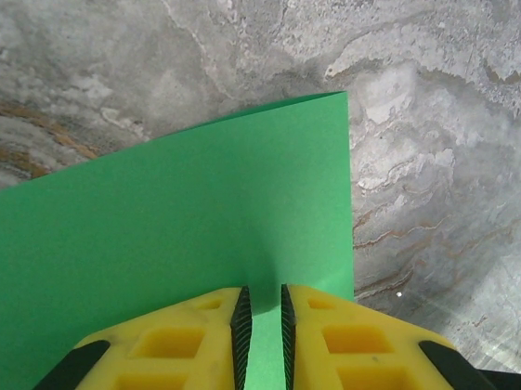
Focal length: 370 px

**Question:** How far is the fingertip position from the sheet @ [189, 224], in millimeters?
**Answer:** 31 millimetres

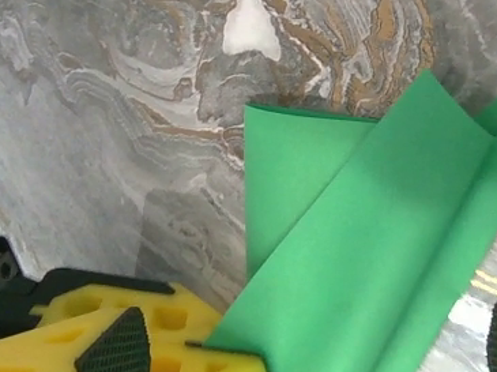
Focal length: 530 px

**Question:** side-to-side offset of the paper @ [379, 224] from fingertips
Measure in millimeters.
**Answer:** 14 millimetres right

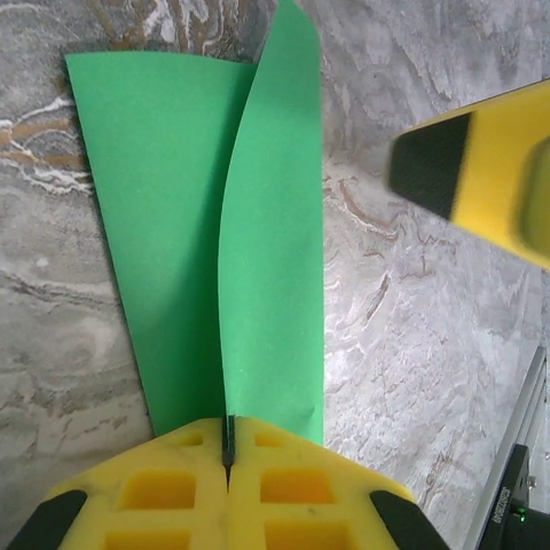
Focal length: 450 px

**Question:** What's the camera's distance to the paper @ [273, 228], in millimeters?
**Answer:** 104 millimetres

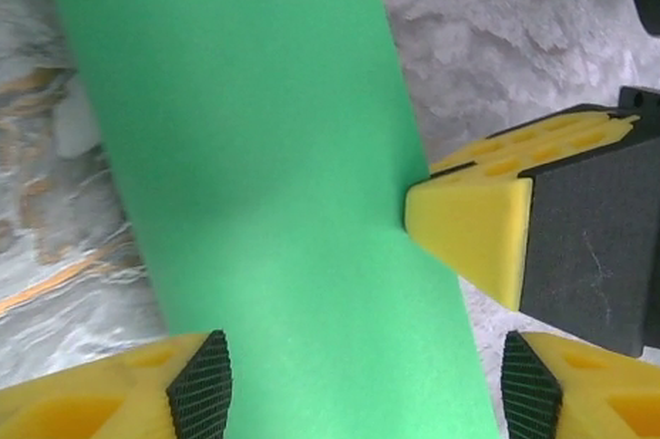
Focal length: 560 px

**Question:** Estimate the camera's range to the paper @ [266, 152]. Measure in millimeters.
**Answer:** 138 millimetres

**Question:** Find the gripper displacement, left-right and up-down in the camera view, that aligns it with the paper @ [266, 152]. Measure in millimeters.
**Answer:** 25 millimetres left, 12 millimetres up

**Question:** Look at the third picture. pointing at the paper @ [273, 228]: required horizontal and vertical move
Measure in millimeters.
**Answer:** 10 millimetres right, 37 millimetres up

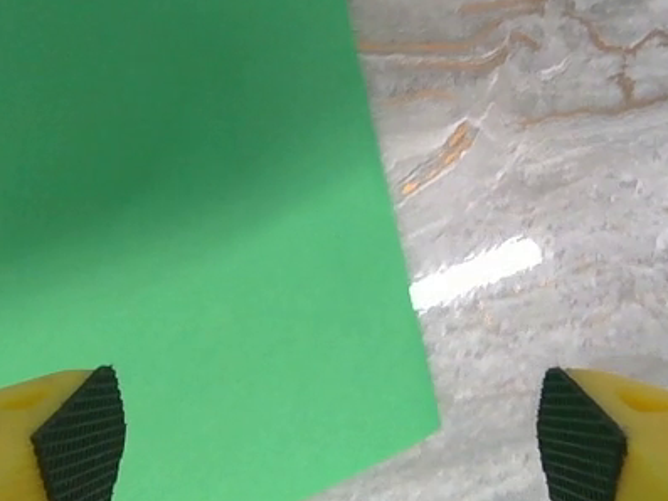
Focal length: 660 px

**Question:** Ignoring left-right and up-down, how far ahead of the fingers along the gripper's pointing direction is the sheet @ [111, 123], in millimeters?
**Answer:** 67 millimetres

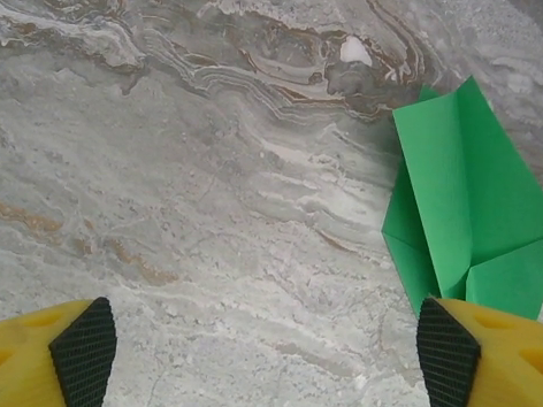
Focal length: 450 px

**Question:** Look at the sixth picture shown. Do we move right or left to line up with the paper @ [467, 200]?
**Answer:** right

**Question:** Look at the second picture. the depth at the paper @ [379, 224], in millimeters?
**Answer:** 120 millimetres

